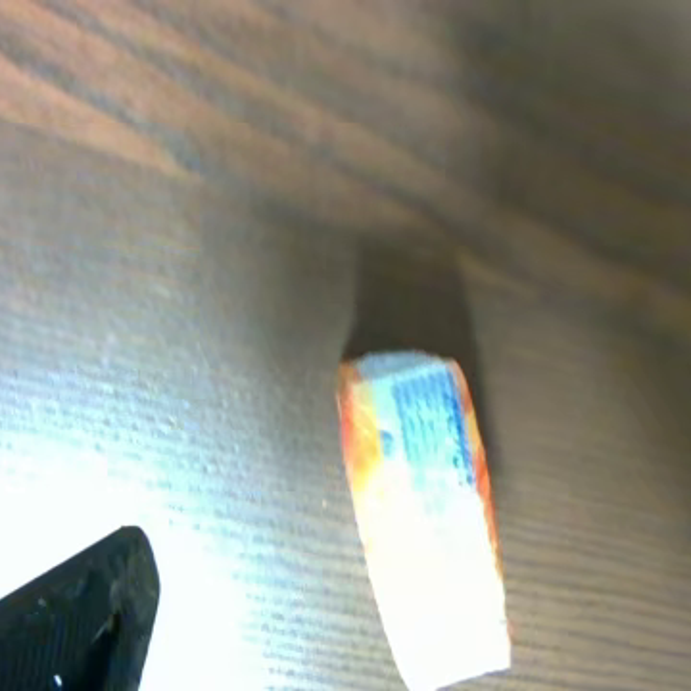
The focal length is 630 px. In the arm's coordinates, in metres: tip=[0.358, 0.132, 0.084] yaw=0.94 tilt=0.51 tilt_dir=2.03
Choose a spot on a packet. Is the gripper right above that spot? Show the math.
Packet: at (413, 448)
Going straight down, the gripper lands at: (391, 507)
Gap right in the picture ≈ 0.005 m
Gap up in the picture ≈ 0.014 m
Picture right, in the arm's axes = (cos(yaw), sin(yaw)) = (cos(0.94), sin(0.94)) = (0.590, 0.808)
Picture up, in the arm's axes = (-sin(yaw), cos(yaw)) = (-0.808, 0.590)
Move = gap right × picture right + gap up × picture up = 0.005 × (0.590, 0.808) + 0.014 × (-0.808, 0.590) = (-0.008, 0.012) m
New position = tip + move = (0.358, 0.132) + (-0.008, 0.012) = (0.350, 0.144) m
Distance to move = √((-0.008)² + 0.012²) = 0.014 m
Lined up (within 0.02 m)? 0.014 < 0.02, so yes
